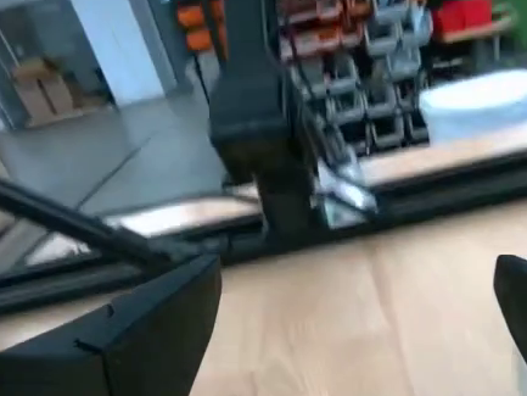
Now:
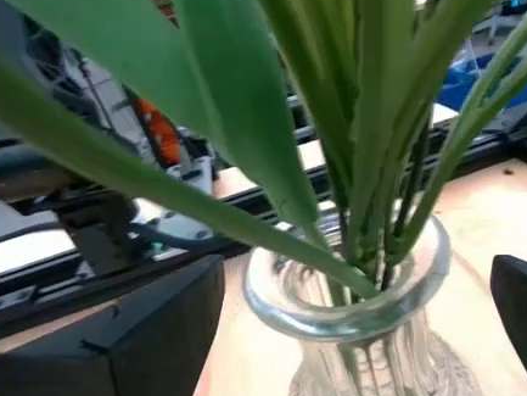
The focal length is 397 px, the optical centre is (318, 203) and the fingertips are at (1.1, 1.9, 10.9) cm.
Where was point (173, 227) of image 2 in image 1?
[346, 202]
